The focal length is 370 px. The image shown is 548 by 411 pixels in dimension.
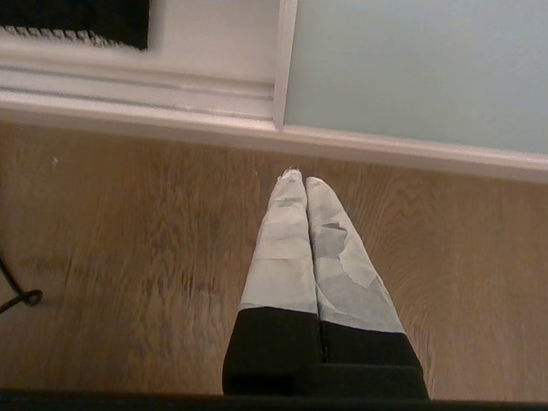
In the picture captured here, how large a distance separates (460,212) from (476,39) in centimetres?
39.1

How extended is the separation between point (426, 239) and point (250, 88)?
1.473 ft

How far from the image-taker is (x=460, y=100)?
1.831ft

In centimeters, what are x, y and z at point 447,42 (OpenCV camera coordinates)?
(21.3, -19.9, 44.8)

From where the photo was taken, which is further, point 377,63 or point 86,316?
point 86,316

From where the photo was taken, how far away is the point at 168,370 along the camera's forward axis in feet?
2.088

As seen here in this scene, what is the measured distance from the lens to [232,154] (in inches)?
29.25

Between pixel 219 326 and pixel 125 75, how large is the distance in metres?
0.502

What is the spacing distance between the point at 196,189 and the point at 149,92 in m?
0.203

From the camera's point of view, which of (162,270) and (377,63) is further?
(162,270)

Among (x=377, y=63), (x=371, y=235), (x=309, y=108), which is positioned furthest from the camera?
(x=371, y=235)

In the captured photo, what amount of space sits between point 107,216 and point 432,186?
2.129 feet

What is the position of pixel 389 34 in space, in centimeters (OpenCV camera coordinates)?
(13.7, -20.2, 43.3)

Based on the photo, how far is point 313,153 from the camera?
29.27 inches

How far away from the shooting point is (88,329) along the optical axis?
0.645 metres

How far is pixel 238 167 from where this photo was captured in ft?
2.417

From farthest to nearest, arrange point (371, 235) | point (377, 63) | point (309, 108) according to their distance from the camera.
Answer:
point (371, 235), point (309, 108), point (377, 63)

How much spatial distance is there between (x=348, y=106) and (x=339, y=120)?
2.00 inches

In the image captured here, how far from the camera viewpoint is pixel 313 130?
2.218ft

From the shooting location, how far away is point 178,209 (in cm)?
70.8

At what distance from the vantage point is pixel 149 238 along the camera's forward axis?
2.269ft

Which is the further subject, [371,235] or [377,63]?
[371,235]

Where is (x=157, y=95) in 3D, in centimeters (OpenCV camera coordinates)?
(-21.7, -20.5, 67.9)
